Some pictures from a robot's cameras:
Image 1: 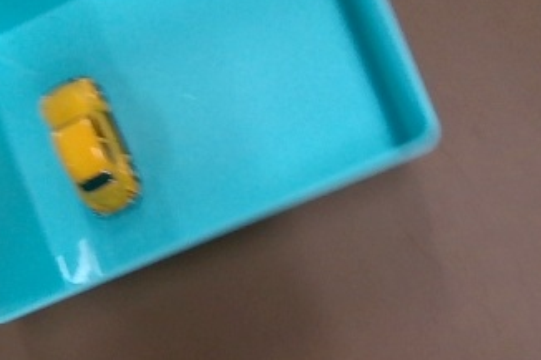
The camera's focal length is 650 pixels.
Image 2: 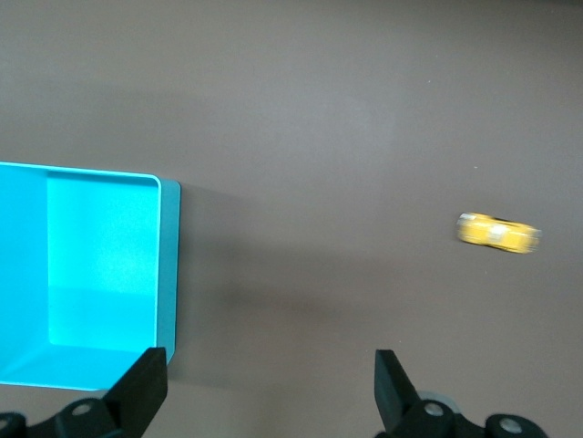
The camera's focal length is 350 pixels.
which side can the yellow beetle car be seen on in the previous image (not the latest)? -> left
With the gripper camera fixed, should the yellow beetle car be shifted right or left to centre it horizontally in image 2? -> left
